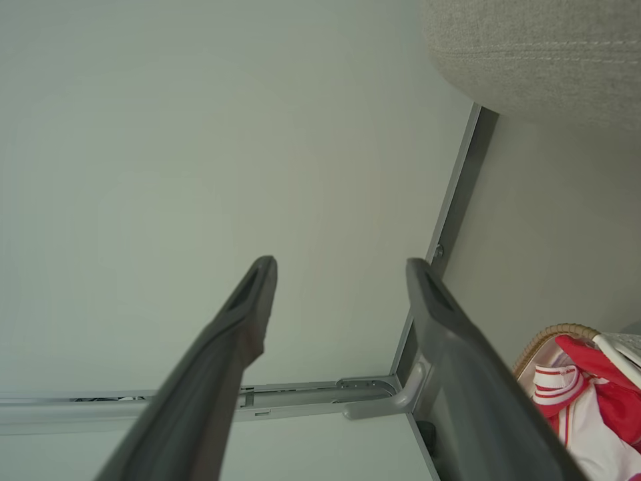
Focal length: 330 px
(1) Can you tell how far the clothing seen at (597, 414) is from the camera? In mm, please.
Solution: 337 mm.
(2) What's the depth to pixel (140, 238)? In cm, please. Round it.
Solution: 65 cm.
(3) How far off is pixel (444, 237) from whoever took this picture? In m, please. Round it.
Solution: 0.84 m.
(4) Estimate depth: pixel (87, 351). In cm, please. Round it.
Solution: 75 cm.
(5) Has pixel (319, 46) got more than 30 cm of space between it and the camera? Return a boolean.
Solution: True
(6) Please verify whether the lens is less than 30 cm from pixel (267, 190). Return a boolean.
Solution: False
